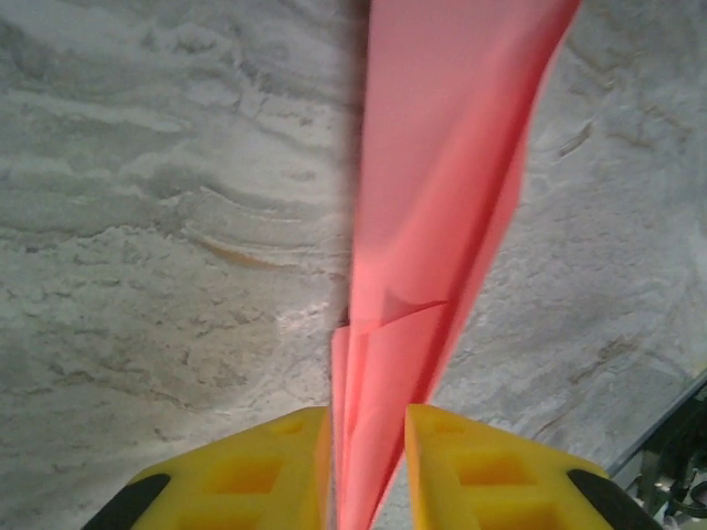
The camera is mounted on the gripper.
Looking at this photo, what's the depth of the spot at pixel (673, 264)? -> 0.255 metres.
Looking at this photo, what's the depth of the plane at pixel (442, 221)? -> 0.133 metres.
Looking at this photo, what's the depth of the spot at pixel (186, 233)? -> 0.089 metres.
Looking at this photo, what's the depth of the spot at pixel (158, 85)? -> 0.080 metres.
